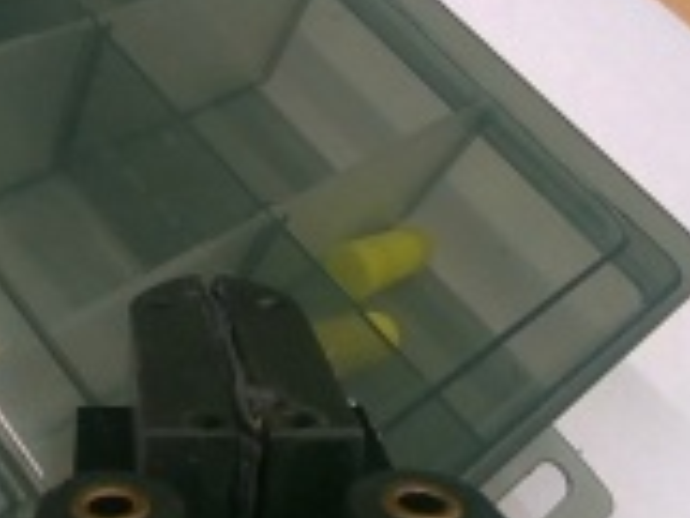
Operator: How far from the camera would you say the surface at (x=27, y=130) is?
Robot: The surface at (x=27, y=130) has a depth from the camera of 17.0 cm.
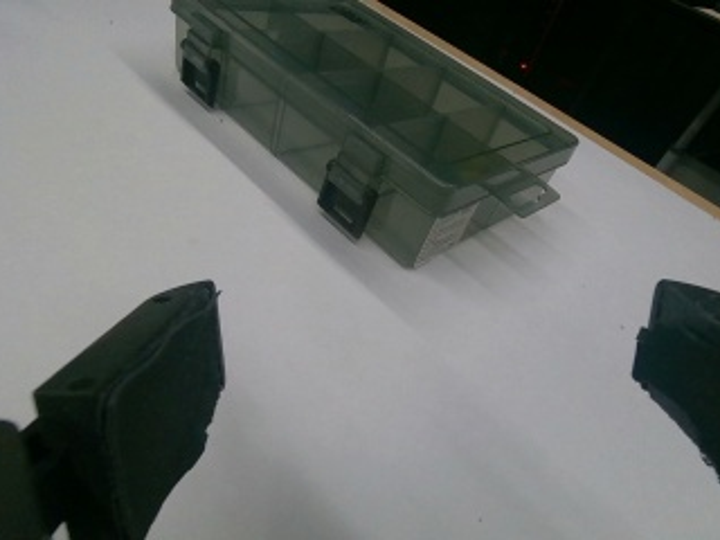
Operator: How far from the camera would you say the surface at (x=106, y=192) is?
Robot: The surface at (x=106, y=192) has a depth from the camera of 19.9 cm.
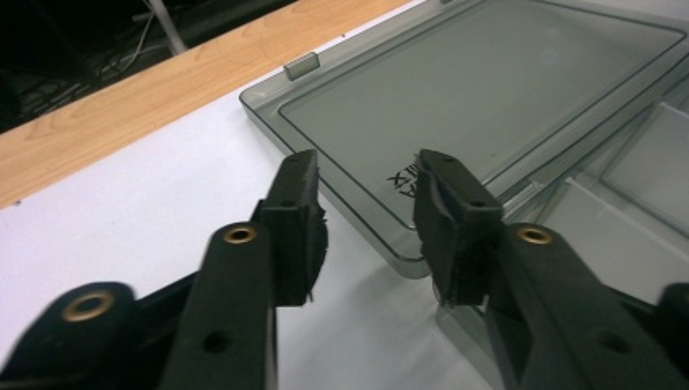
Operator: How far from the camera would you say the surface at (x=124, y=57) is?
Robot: The surface at (x=124, y=57) has a depth from the camera of 147.5 cm.
